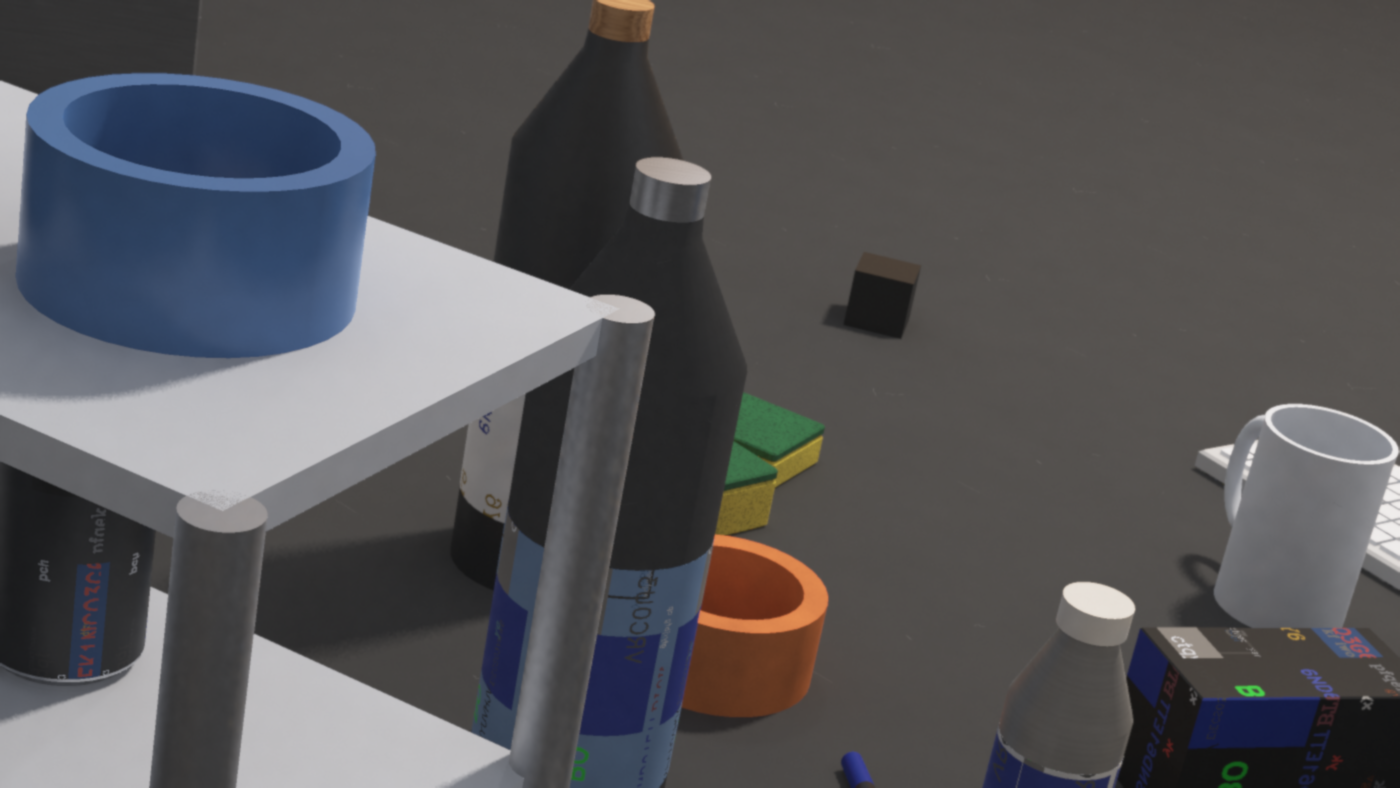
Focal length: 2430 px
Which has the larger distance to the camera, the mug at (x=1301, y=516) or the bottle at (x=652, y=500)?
The mug
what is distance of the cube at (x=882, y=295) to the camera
168.8 cm
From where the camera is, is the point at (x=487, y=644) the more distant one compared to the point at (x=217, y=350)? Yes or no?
Yes
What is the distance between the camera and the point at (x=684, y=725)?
117.8 cm
